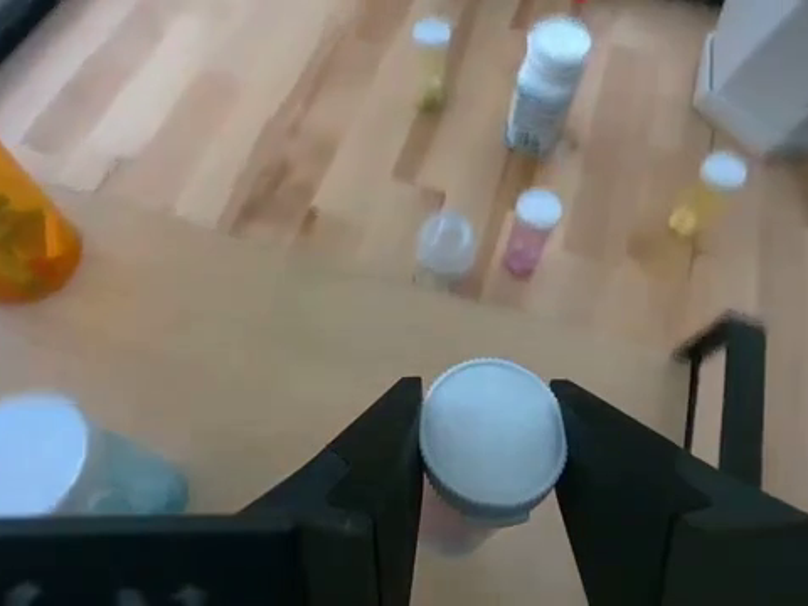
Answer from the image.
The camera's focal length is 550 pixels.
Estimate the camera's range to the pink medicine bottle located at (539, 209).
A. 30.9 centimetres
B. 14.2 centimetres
A
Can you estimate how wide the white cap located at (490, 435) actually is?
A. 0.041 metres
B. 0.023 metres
B
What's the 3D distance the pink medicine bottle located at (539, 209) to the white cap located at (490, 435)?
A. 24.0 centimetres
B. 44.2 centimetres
A
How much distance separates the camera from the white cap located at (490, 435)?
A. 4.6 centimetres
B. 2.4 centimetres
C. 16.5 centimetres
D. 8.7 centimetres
D
